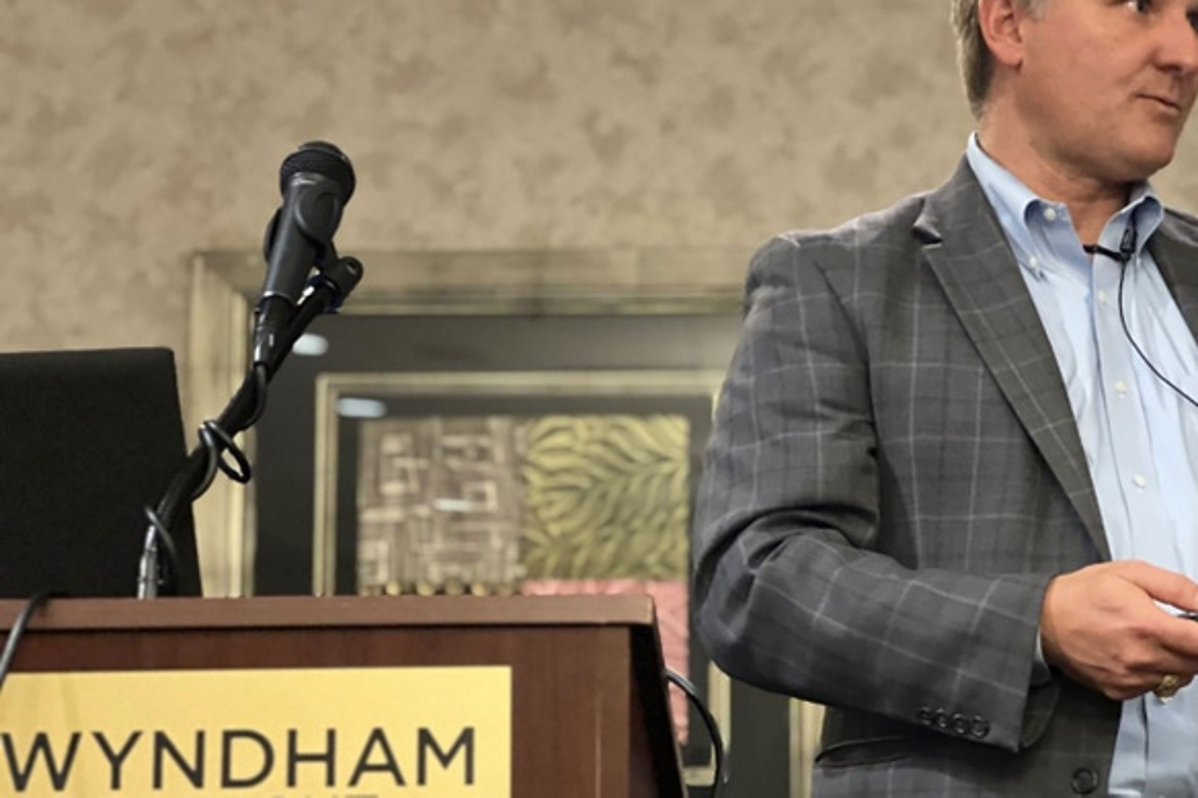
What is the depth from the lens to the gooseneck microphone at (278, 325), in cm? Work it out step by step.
Opposite edges: (333, 144), (154, 598)
Real size across the line of sight ≈ 32.3 cm
Size in the image = sqrt((333 - 154)^2 + (598 - 144)^2) = 488 px
Focal length ≈ 5490 px
Distance = focal length * real size / size in the image = 5490 * 32.3 / 488 = 363.4 cm
